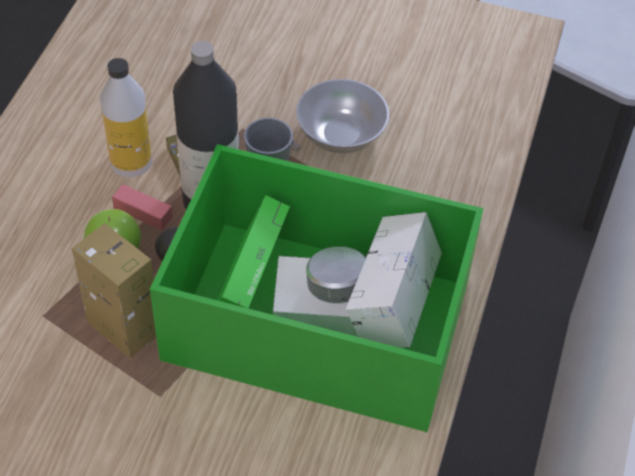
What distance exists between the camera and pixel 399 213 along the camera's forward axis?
1.71 meters

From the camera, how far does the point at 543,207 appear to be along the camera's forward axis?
299.2 centimetres

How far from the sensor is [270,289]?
1.77 meters

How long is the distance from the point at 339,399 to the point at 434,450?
0.14 meters

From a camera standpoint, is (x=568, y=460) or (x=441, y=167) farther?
(x=441, y=167)

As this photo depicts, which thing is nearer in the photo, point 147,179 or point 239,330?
point 239,330

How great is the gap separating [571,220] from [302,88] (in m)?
1.16

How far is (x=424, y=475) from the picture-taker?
1.60 meters

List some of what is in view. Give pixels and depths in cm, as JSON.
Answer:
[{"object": "box", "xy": [116, 289], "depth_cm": 156.9}, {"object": "block", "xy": [142, 206], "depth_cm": 182.5}]

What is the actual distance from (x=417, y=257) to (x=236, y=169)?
0.29 metres

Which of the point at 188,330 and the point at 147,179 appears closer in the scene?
the point at 188,330

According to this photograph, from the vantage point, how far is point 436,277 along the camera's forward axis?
179.2cm

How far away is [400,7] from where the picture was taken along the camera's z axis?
215.6 centimetres

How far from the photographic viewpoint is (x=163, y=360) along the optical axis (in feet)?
5.55

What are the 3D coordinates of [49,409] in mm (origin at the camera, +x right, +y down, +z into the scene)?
(-359, 229, 1646)

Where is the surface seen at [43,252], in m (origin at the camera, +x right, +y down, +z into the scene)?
(-0.403, 0.021, 1.806)

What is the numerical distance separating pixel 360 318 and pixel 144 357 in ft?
1.07

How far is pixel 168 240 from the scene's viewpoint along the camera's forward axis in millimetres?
1756
